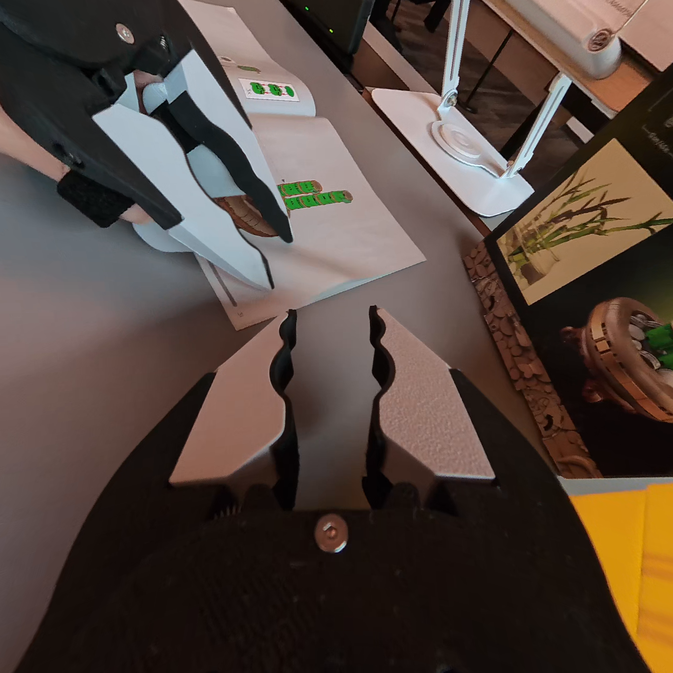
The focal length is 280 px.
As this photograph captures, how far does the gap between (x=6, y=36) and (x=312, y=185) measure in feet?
0.59

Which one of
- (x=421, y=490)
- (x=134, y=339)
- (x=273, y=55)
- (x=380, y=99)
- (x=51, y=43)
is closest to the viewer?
(x=421, y=490)

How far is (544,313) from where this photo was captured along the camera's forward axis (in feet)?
0.65

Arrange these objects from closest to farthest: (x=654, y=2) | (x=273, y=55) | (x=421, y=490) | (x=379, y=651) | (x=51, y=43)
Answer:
(x=379, y=651), (x=421, y=490), (x=51, y=43), (x=654, y=2), (x=273, y=55)

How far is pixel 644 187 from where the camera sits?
5.99 inches

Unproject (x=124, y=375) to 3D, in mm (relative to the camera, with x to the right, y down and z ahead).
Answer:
(-100, 19, 133)

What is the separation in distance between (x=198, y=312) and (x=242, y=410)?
101 millimetres

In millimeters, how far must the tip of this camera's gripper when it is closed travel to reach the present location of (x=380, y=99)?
353

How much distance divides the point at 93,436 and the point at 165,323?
0.06 m

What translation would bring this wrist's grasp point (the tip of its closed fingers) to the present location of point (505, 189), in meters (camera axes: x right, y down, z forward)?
(0.216, -0.174, 0.206)

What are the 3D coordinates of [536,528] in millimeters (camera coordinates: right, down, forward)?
(38, 37, 54)

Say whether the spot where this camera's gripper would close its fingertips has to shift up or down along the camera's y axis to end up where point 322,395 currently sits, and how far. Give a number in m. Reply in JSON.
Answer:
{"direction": "down", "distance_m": 0.047}

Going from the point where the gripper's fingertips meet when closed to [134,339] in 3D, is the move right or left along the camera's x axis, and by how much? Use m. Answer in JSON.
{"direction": "left", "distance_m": 0.100}

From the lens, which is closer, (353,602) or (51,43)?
(353,602)

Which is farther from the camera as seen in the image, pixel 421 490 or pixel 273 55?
pixel 273 55

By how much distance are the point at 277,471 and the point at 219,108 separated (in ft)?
0.56

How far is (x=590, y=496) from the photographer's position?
16.4 cm

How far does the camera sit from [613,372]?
0.536 feet

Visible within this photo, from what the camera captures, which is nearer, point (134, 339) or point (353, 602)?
point (353, 602)

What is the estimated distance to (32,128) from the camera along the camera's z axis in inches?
3.61

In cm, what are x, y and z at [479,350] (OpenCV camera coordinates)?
(11.2, 1.1, 22.2)

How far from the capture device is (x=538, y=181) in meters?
2.35

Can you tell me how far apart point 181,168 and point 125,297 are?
7.3 centimetres

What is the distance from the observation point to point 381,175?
284 millimetres

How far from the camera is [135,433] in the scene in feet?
0.41

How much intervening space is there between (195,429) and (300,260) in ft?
0.49

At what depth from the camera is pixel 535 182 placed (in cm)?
232.3
